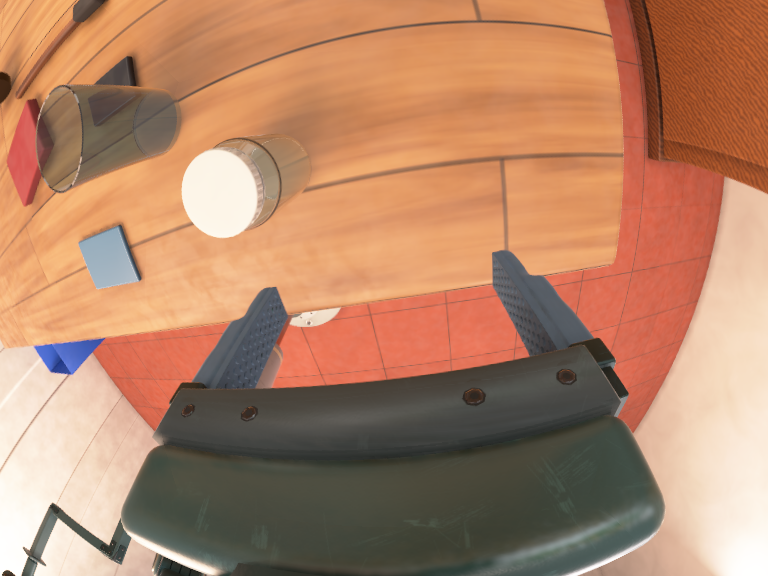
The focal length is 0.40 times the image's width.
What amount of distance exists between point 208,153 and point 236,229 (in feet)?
0.164

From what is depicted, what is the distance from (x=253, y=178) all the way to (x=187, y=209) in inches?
2.09

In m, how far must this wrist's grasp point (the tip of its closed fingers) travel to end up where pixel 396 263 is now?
0.147

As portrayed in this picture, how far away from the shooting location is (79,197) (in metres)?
0.253

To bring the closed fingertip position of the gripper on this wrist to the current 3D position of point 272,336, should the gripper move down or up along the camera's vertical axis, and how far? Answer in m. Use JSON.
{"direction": "down", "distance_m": 0.025}

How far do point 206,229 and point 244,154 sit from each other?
5.3 cm

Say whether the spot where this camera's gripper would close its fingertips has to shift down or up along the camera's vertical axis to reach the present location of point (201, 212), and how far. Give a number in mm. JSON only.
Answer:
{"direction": "up", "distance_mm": 46}

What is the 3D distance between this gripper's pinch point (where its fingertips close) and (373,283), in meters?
0.157

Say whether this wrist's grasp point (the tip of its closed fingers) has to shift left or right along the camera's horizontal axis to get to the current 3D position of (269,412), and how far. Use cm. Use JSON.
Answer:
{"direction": "left", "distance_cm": 2.6}

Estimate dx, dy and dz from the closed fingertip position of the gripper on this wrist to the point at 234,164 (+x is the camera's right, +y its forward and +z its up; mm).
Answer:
(-84, -5, 69)

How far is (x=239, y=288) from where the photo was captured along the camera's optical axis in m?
0.316

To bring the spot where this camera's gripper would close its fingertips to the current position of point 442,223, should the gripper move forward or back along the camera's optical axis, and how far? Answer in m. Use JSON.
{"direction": "forward", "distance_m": 0.124}

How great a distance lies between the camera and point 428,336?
1.322 meters

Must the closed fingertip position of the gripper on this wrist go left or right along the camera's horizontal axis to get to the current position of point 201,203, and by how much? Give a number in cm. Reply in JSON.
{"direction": "left", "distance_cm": 11.2}

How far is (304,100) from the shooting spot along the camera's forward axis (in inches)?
8.75

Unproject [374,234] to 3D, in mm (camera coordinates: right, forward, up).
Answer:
(-9, 283, 50)

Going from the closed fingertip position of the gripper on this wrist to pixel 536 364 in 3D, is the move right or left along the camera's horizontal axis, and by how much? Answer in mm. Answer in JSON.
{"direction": "right", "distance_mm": 34}

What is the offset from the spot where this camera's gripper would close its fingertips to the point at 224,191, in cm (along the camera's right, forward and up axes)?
(-9.3, 0.3, 5.6)

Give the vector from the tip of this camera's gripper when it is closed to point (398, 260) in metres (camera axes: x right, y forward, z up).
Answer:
(0.014, 0.143, 0.026)

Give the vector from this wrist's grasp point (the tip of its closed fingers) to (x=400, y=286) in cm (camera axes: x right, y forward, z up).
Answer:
(1.7, 15.7, 0.1)
